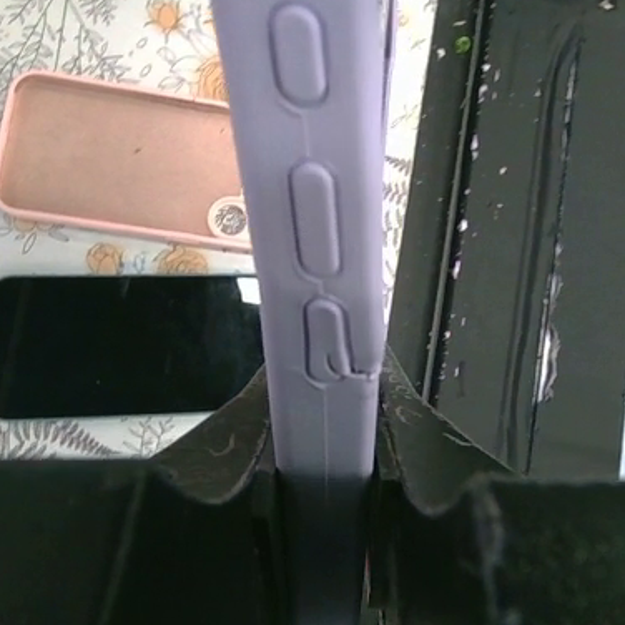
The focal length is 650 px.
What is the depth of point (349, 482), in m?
0.084
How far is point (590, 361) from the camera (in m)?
0.385
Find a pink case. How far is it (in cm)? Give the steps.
Pixel: (130, 160)
Edge pixels: (117, 232), (140, 89)
Size in the image = sqrt((140 - 117)**2 + (232 - 89)**2) = 145 px
Physical size ~ 7.7 cm
Depth = focal length * physical size / size in the image = 650 * 7.7 / 145 = 34.5 cm
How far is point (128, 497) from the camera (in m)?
0.039
